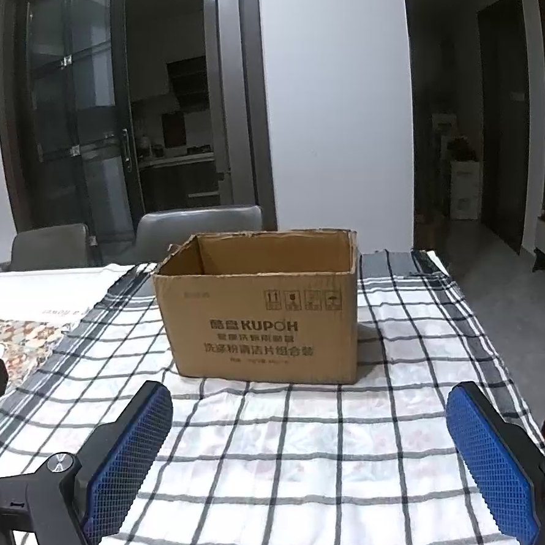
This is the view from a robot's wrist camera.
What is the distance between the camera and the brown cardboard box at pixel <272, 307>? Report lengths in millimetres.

Close to 407 mm.

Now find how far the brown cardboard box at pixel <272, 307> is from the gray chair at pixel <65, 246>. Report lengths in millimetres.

About 871 mm apart.

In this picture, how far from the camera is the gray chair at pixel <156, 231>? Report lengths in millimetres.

Close to 936 mm.

